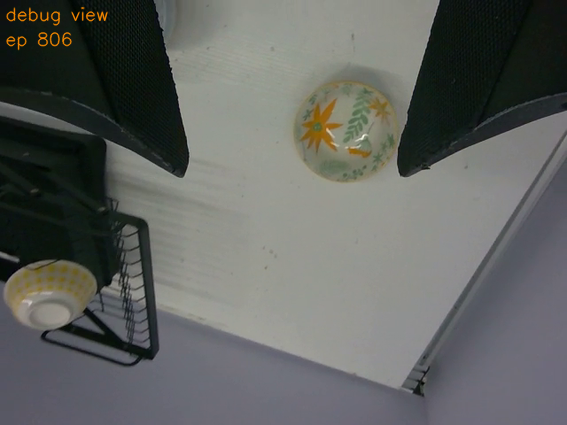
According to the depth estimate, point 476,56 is 95 millimeters from the camera.
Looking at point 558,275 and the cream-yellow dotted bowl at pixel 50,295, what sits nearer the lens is point 558,275.
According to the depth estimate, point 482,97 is 93 millimeters from the camera.
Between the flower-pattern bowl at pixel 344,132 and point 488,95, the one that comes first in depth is point 488,95.
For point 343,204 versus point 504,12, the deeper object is point 343,204.
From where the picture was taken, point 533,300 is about 440 millimeters away.
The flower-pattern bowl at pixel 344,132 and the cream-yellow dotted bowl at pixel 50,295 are 473 millimeters apart.
